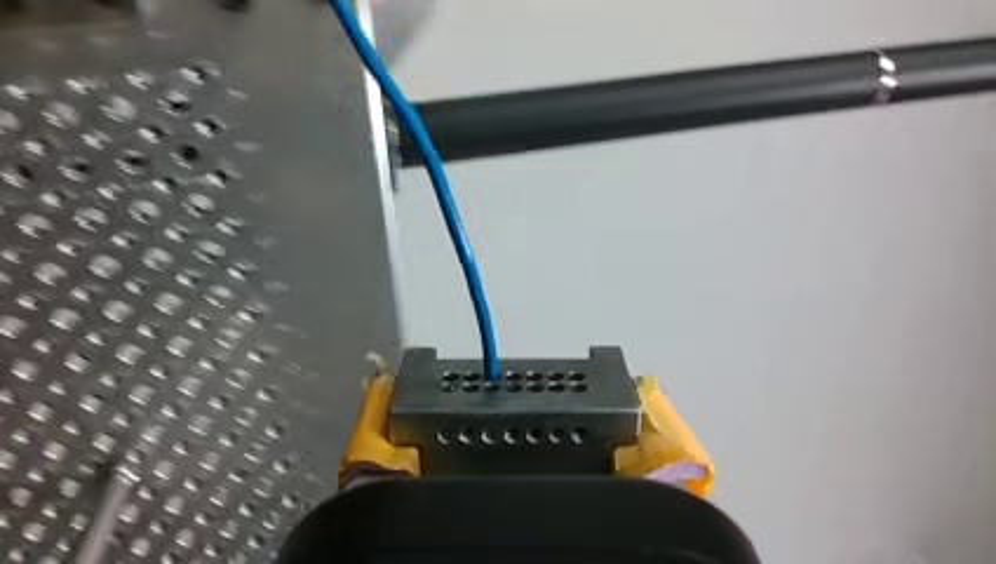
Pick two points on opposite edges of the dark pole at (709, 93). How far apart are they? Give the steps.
Real size ≈ 2.5 cm
Edge pixels: (707, 71), (713, 122)
Size in the image = sqrt((713 - 707)^2 + (122 - 71)^2) = 51 px
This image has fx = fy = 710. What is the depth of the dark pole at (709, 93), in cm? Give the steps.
Depth = focal length * real size / size in the image = 710 * 2.5 / 51 = 34.8 cm
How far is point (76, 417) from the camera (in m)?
0.304
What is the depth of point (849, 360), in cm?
125.6
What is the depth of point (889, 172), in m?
1.124
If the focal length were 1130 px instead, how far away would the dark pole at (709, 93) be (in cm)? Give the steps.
Depth = focal length * real size / size in the image = 1130 * 2.5 / 51 = 55.4 cm
